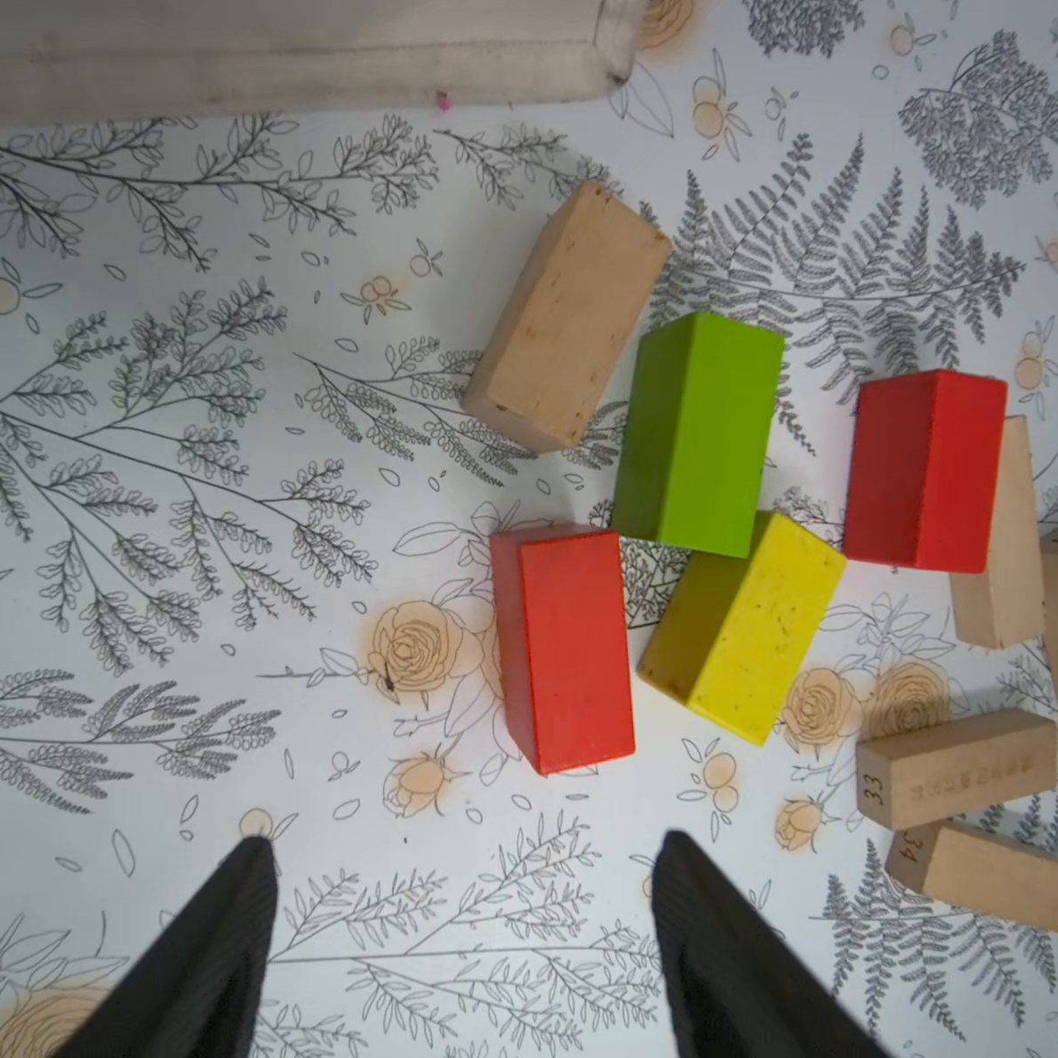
### From the image, estimate how long the yellow block seen at (732, 641) really is.
A) 0.03 m B) 0.06 m C) 0.02 m D) 0.11 m
B

### How far is the green block seen at (708, 365) from the yellow block seen at (732, 641)?
A) 0.03 m B) 0.02 m C) 0.07 m D) 0.01 m
C

### If I'm looking through this camera, how far away is the yellow block seen at (732, 641)?
A) 0.25 m B) 0.17 m C) 0.11 m
B

### Along the viewing direction, how far away is the green block seen at (708, 365)?
A) 0.52 m B) 0.92 m C) 0.29 m D) 0.16 m
D

